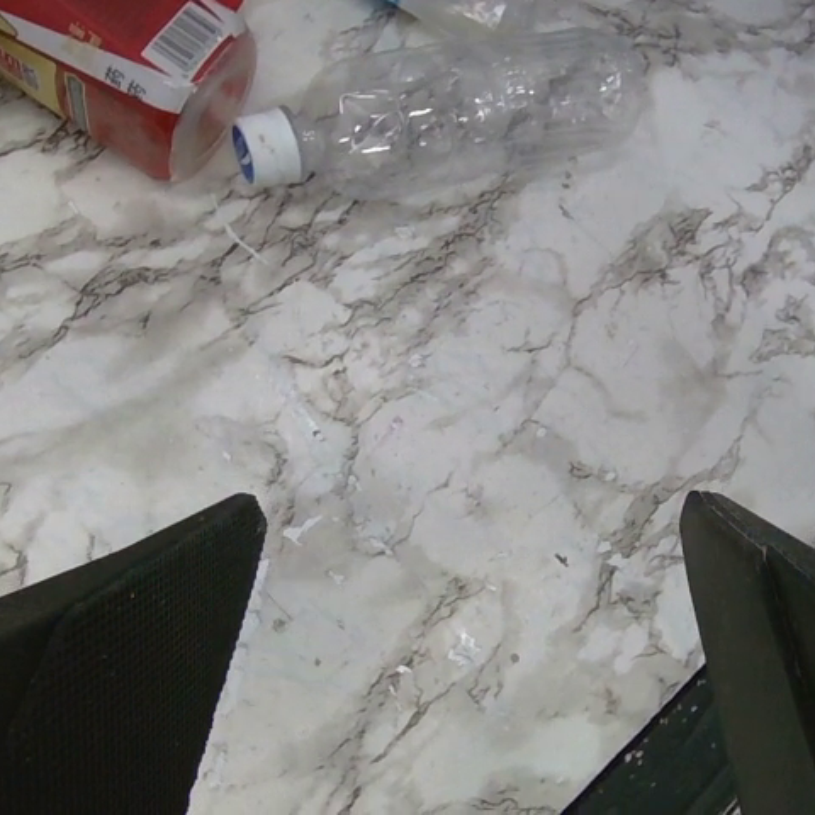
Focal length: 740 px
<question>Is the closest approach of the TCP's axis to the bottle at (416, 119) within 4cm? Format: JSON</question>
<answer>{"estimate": false}</answer>
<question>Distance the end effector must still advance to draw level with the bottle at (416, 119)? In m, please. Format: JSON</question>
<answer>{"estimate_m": 0.293}</answer>
